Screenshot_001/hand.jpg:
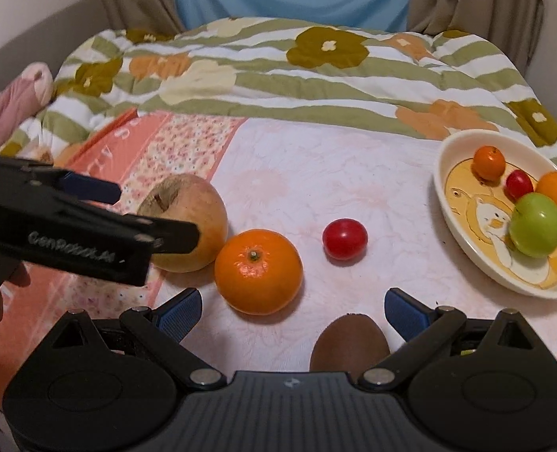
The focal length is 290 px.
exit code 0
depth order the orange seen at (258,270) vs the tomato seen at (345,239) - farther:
the tomato
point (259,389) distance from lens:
5.2 centimetres
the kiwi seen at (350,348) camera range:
15.4 centimetres
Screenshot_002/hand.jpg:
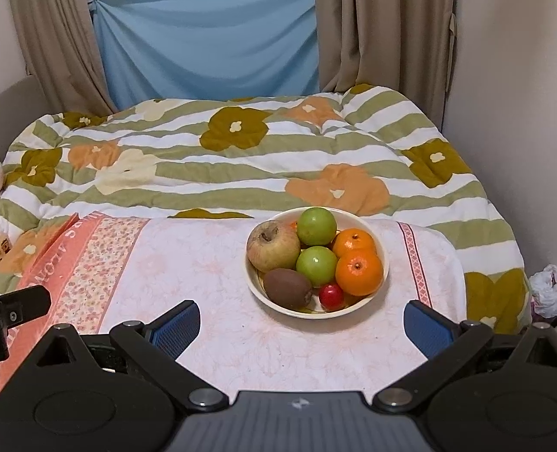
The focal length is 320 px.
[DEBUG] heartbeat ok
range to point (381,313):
40.1 centimetres
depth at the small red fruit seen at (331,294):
39.4 centimetres
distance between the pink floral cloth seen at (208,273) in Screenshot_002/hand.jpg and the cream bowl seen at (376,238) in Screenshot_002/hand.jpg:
25.6 centimetres
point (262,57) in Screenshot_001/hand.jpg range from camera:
83.8 centimetres
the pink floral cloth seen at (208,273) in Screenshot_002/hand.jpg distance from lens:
47.5 centimetres
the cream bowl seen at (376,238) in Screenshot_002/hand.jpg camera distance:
45.7 centimetres
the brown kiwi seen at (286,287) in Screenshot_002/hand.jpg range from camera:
38.9 centimetres
